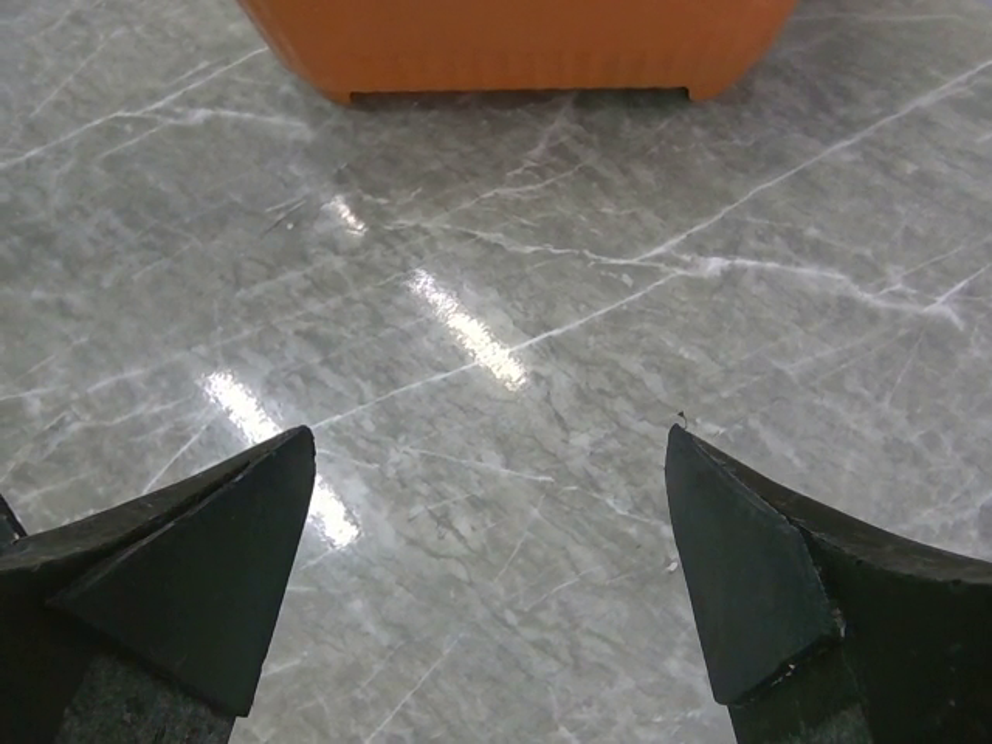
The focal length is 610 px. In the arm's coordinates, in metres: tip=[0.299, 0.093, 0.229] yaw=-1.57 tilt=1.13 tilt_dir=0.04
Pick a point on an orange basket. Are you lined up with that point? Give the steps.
Orange basket: at (349, 47)
Spot straight below the gripper: (532, 493)
Gap right in the image ~ -0.103 m
Gap up in the image ~ 0.253 m
Image right, in the arm's axes = (cos(yaw), sin(yaw)) = (cos(-1.57), sin(-1.57)) = (0.001, -1.000)
Image up, in the arm's axes = (-sin(yaw), cos(yaw)) = (1.000, 0.001)
Move = gap right * image right + gap up * image up = -0.103 * (0.001, -1.000) + 0.253 * (1.000, 0.001) = (0.253, 0.103) m
New position = tip + move = (0.299, 0.093) + (0.253, 0.103) = (0.552, 0.196) m
Length of the move = sqrt(0.253**2 + 0.103**2) = 0.273 m
Lined up (within 0.02 m)? 0.273 >= 0.02, so no
